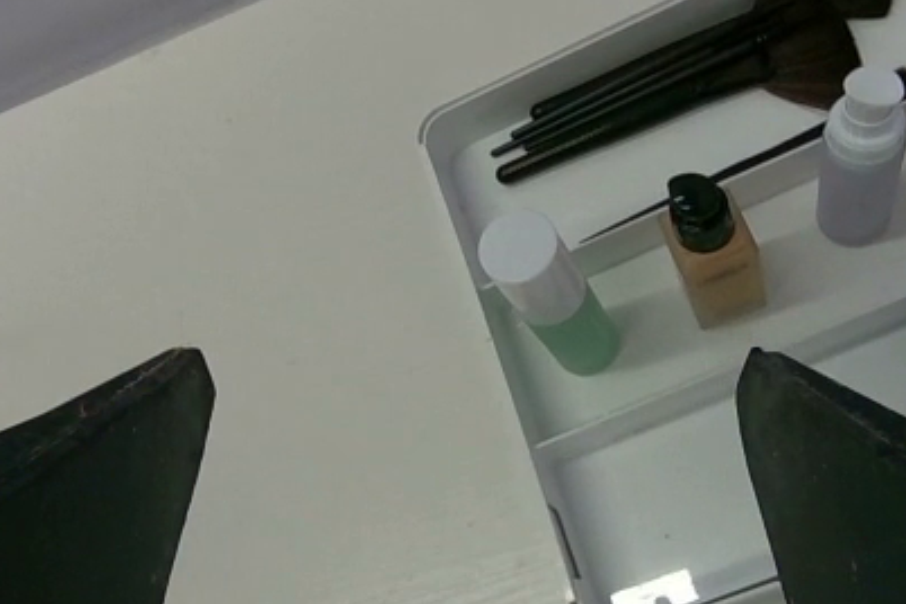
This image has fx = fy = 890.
Which thirds line would the white tray seen at (668,485) have to cross the centre of the frame to reach: right or left?
left
Is the white tray seen at (668,485) closer to the left or right edge of the photo?
right
